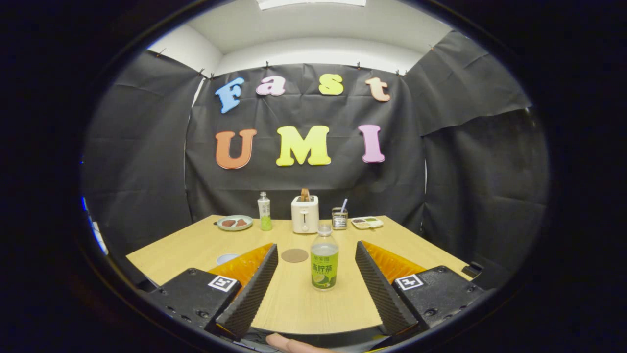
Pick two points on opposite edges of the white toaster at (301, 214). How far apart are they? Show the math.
Physical size: about 12.0 cm
Edge pixels: (291, 215), (318, 214)
Size in the image = sqrt((318 - 291)^2 + (215 - 214)^2) = 27 px
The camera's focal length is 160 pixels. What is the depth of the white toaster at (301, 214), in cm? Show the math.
Distance from the camera = focal length * physical size / size in the image = 160 * 12.0 / 27 = 71.1 cm
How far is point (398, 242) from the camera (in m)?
0.505
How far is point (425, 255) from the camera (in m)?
0.360
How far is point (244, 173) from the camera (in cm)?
92.9
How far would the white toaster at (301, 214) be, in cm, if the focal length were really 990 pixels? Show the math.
Distance from the camera = focal length * physical size / size in the image = 990 * 12.0 / 27 = 440.0 cm
